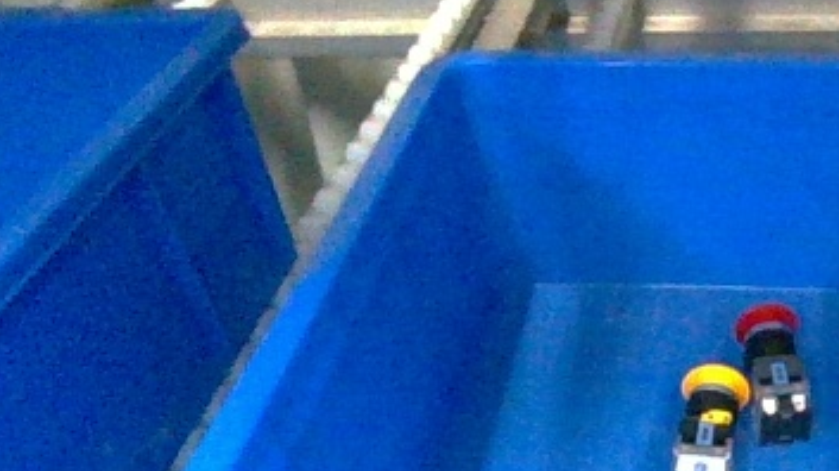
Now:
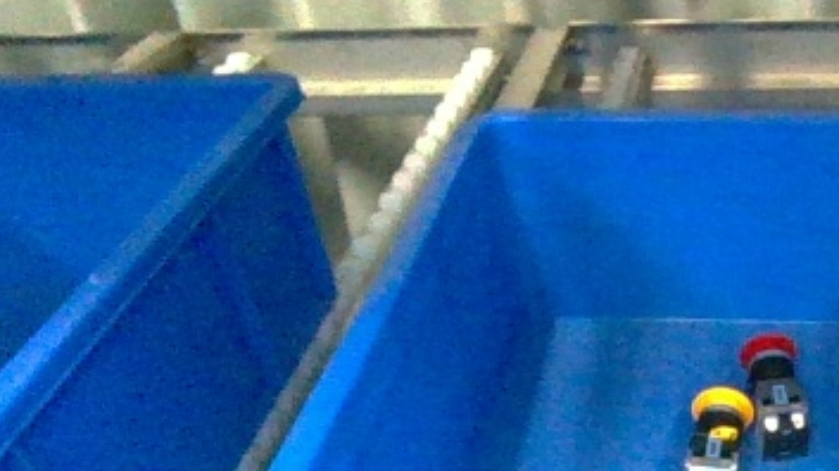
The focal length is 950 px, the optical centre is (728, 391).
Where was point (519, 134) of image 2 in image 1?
[488, 79]
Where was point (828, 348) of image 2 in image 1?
[831, 320]
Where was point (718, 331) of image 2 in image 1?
[712, 300]
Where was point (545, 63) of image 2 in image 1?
[528, 1]
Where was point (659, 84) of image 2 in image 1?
[651, 25]
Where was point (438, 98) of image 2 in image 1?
[412, 40]
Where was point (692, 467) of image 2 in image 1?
[682, 455]
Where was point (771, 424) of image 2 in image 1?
[769, 406]
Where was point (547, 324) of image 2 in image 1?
[523, 293]
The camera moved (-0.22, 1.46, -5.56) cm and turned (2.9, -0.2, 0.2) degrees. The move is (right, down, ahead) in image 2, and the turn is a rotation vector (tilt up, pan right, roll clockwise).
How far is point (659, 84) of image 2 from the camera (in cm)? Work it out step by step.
In image 1: (651, 25)
Lens distortion: small
Corrected for the turn = (651, 25) rotated by (-2.9, 0.2, -0.2) degrees = (655, 80)
Shift in x = 655 − 659 = -4 px, too small to triangulate
Depth by eye ≈ 116.5 cm
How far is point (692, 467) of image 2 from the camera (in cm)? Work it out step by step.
In image 1: (682, 455)
Lens distortion: small
Corrected for the turn = (682, 455) rotated by (-2.9, 0.2, -0.2) degrees = (685, 504)
Shift in y = 504 − 467 = 37 px
Pixels from centre = 504 − 391 = 113 px
Depth = (focal length × move down − pixels from centre × move ahead) / shift = (950 × 1.46 − 113 × (-5.56)) / 37 = (1387 − (-628.28)) / 37 = 2015.28 / 37 = 54.5 cm
